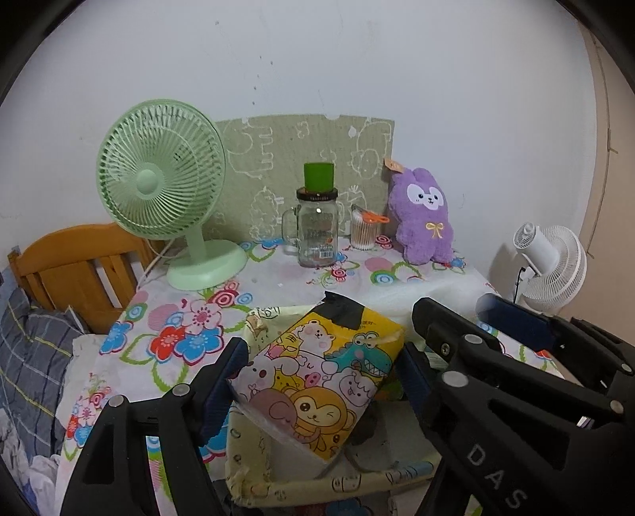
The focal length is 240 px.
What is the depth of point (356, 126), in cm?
44.6
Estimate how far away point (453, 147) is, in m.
0.482
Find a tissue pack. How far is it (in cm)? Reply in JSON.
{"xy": [318, 377], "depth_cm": 9.2}
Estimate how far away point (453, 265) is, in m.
0.471
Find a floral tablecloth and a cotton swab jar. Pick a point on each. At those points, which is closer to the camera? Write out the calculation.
Floral tablecloth: pixel (179, 330), depth ≈ 31.5 cm
Cotton swab jar: pixel (363, 230), depth ≈ 49.5 cm
Compare the depths: 31.5 < 49.5
Answer: floral tablecloth
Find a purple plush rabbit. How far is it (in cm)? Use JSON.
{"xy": [425, 214], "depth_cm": 44.7}
